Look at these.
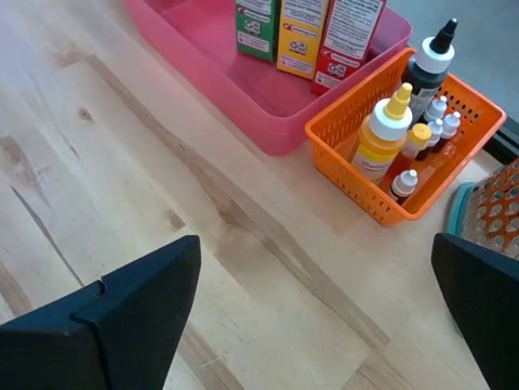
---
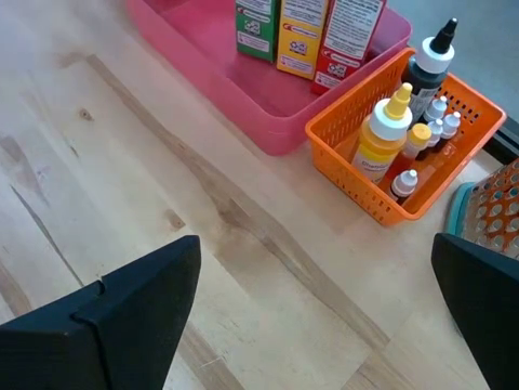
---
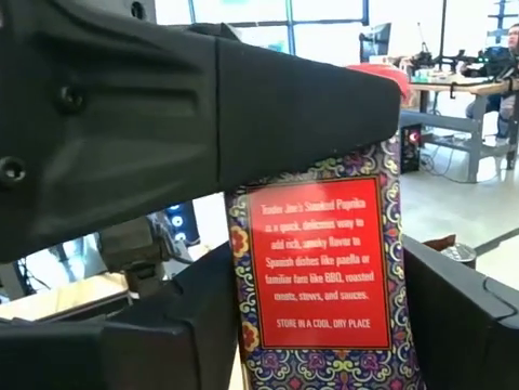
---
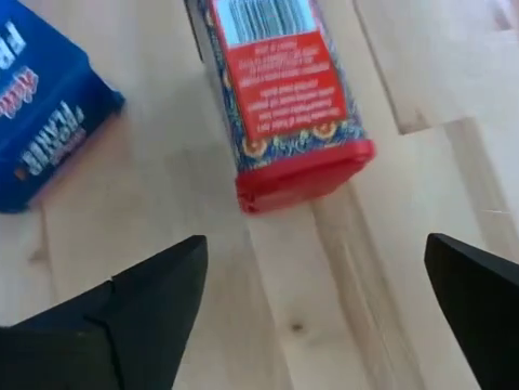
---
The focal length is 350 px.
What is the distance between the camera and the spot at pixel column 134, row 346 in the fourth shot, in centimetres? About 6.9cm.
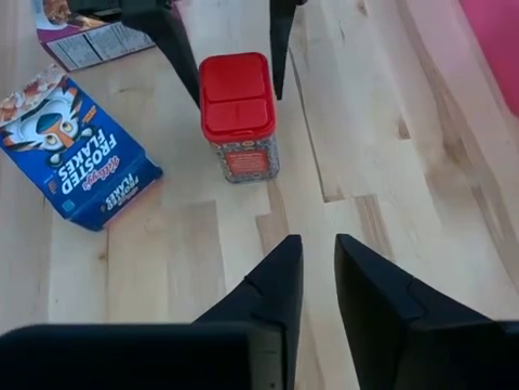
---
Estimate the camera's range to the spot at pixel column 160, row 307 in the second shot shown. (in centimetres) About 8.3cm.
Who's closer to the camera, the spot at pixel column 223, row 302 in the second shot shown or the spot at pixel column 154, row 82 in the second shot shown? The spot at pixel column 223, row 302 in the second shot shown.
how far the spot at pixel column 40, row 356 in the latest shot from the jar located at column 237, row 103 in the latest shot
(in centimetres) About 20.5cm.
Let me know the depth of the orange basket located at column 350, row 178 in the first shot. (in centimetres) About 28.0cm.
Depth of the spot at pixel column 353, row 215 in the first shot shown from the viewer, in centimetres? About 30.7cm.
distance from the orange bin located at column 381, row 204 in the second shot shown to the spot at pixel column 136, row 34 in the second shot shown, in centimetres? About 32.9cm.
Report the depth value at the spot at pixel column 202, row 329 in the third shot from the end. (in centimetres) About 6.6cm.
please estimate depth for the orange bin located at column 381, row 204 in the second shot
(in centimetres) About 26.8cm.
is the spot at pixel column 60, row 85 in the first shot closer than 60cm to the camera Yes.
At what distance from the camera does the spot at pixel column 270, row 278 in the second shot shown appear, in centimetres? About 28.1cm.
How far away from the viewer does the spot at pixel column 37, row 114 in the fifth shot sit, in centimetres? About 28.7cm.
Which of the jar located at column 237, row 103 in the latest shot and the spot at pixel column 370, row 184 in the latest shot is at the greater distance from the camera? The spot at pixel column 370, row 184 in the latest shot.
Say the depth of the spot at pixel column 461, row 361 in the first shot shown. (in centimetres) About 25.1cm.
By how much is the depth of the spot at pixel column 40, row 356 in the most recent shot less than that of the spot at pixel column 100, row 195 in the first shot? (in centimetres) 27.4cm.
